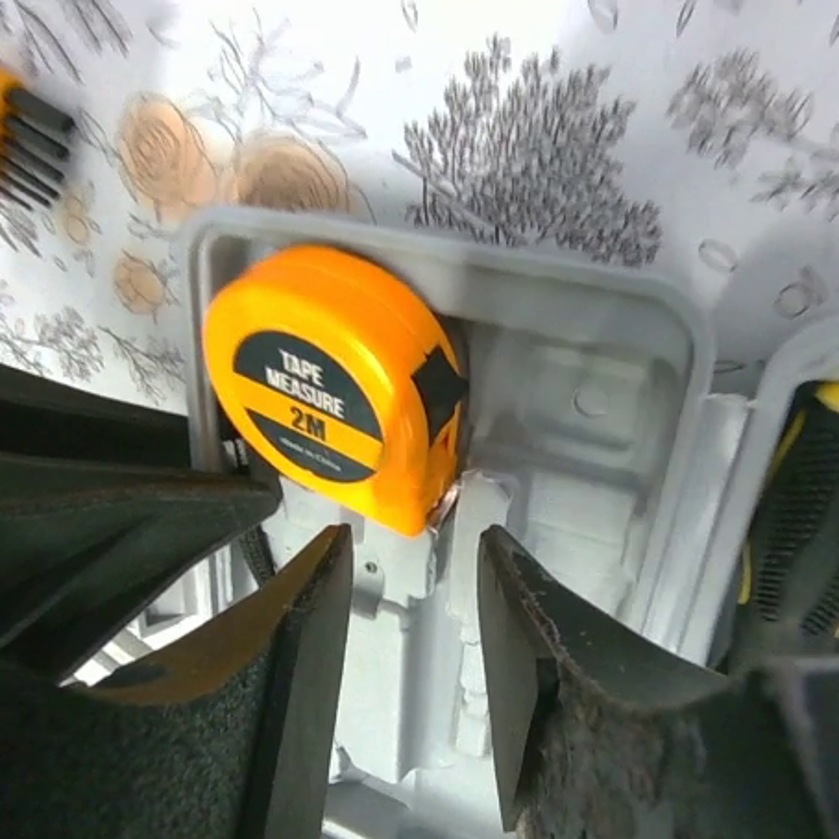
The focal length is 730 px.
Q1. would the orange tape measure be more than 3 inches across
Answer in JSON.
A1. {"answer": false}

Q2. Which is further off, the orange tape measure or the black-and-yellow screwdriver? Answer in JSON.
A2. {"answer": "orange tape measure"}

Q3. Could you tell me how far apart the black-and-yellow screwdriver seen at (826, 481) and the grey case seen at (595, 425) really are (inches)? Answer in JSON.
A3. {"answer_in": 1.8}

